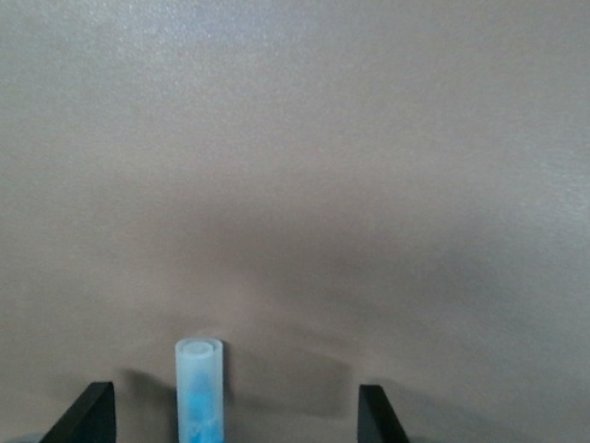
The distance between the lens and point [61, 274] is 151 mm.
Seen from the camera, point [446, 360] lies at a depth of 155 mm.
Seen from the camera, point [152, 193] lies at a depth of 146 mm.
